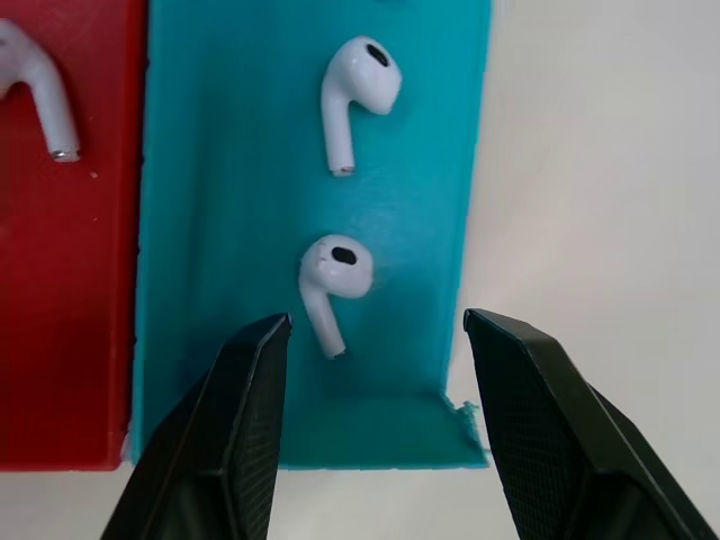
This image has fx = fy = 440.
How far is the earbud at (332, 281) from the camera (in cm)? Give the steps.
Real size ≈ 2.7 cm
Opposite edges: (313, 328), (350, 238)
Size in pixels = √((350 − 313)² + (328 − 238)²) = 97 px
Depth = focal length × real size ÷ size in pixels = 440 × 2.7 ÷ 97 = 12.2 cm
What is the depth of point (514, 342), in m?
0.08
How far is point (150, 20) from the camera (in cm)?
9.7
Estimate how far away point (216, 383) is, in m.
0.07
